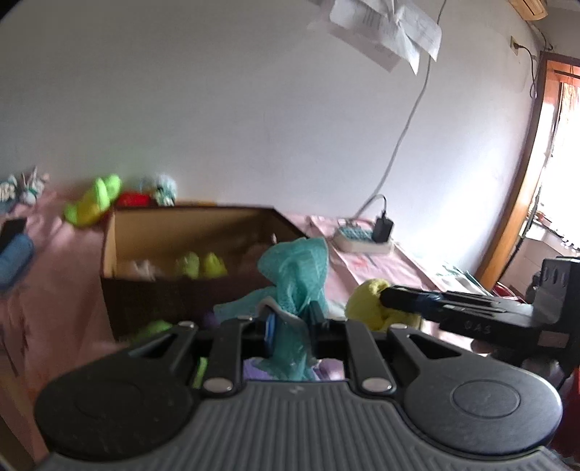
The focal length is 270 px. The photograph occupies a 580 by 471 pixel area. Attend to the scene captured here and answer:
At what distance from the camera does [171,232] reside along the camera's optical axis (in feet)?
1.486

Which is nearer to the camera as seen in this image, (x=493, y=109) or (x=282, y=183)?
(x=282, y=183)

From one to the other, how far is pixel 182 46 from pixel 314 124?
44.0 cm

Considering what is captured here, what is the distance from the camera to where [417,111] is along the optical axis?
804mm

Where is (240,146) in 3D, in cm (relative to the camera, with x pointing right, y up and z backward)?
(-16.1, 26.1, -70.0)

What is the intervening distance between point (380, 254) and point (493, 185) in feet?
3.141

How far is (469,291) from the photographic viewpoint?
815mm

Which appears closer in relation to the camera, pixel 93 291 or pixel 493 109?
pixel 93 291

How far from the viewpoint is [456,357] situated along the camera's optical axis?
65 mm

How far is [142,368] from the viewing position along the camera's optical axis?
0.060 m

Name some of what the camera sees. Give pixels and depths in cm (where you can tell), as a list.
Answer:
- teal knit cloth (295, 275): 13.1 cm
- yellow towel (367, 304)
- green plush (94, 200): 47.3 cm
- open cardboard box (188, 285): 27.7 cm
- blue roll (15, 261)

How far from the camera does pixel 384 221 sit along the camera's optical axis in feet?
2.239

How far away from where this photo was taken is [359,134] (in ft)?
2.614

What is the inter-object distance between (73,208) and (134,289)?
0.437 meters

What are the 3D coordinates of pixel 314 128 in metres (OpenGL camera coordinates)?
(0.046, 0.331, -0.743)

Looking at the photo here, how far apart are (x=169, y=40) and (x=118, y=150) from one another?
1.065ft

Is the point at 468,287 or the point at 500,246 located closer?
the point at 468,287

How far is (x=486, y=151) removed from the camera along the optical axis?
39.65 inches
